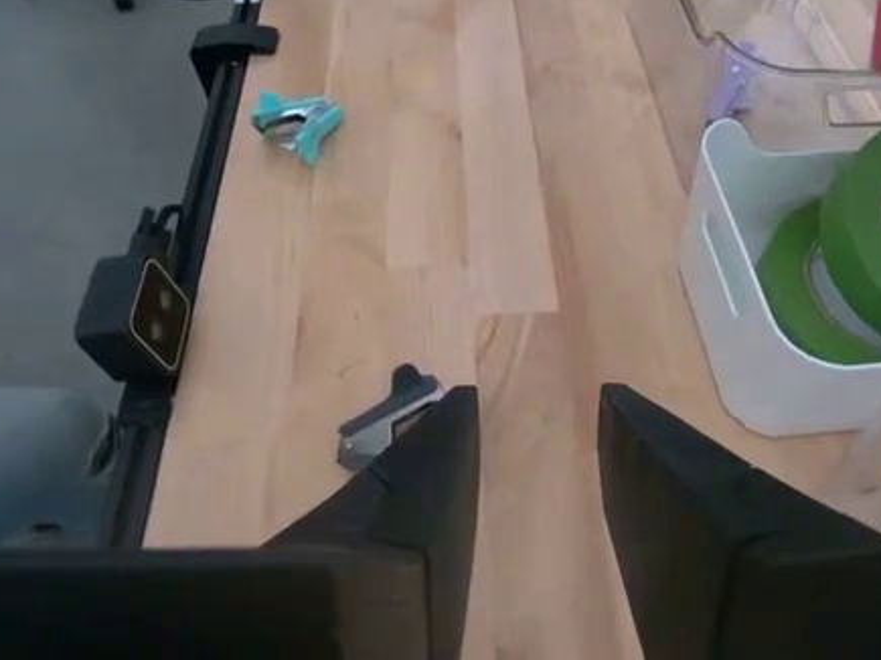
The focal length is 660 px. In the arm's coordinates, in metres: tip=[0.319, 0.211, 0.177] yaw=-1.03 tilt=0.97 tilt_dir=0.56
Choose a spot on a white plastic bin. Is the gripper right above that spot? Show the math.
White plastic bin: at (750, 337)
Spot straight below the gripper: (522, 619)
Error right in the picture ≈ 0.098 m
Error up in the picture ≈ 0.100 m
Picture right, in the arm's axes = (cos(yaw), sin(yaw)) = (cos(-1.03), sin(-1.03)) = (0.515, -0.857)
Picture up, in the arm's axes = (-sin(yaw), cos(yaw)) = (0.857, 0.515)
Move = error right × picture right + error up × picture up = 0.098 × (0.515, -0.857) + 0.100 × (0.857, 0.515) = (0.136, -0.032) m
New position = tip + move = (0.319, 0.211) + (0.136, -0.032) = (0.455, 0.179) m
Length of the move = √(0.136² + (-0.032)²) = 0.140 m
Lined up (within 0.02 m)? 0.140 ≥ 0.02, so no
